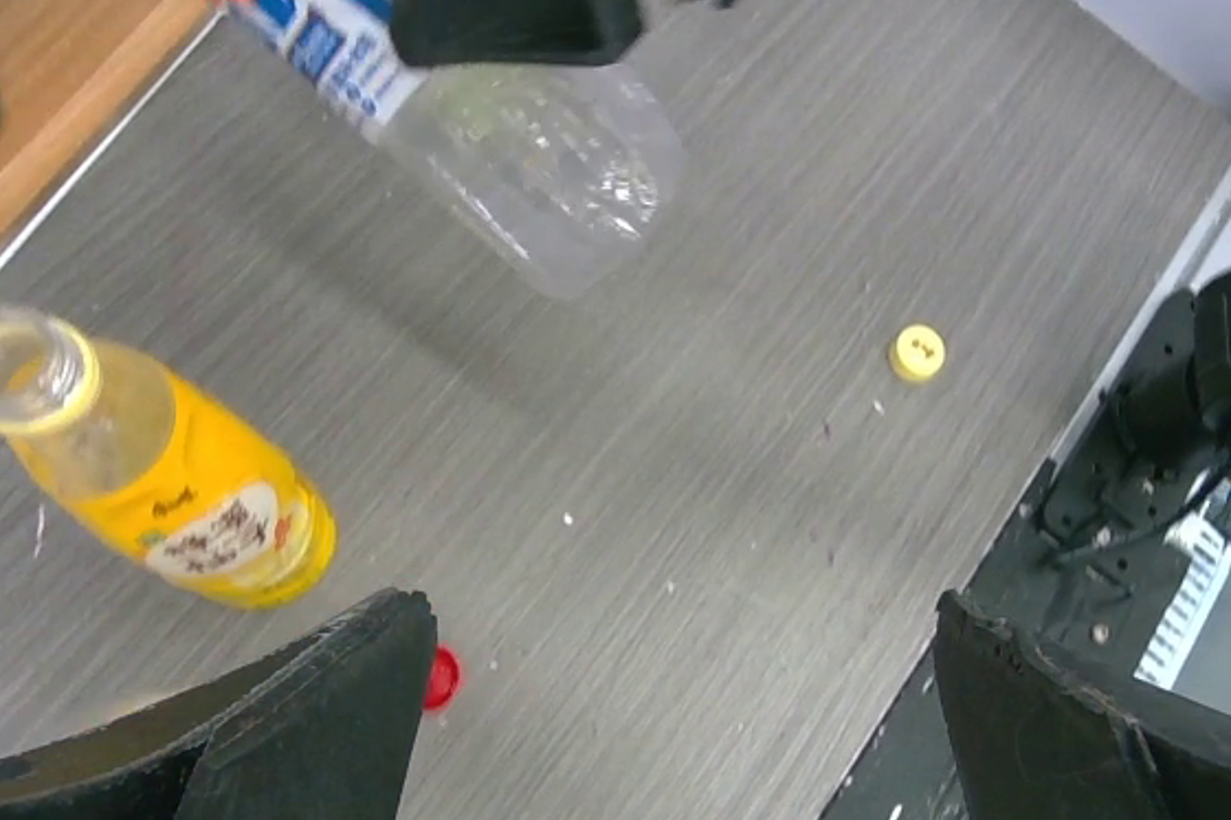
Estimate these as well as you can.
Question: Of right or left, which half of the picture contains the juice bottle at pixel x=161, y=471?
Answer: left

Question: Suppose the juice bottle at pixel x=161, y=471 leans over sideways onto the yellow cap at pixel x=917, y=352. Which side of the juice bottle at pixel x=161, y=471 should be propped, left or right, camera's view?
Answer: right

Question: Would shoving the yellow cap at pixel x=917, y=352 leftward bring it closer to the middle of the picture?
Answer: yes

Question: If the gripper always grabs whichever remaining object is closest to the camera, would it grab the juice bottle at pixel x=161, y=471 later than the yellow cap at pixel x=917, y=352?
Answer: no

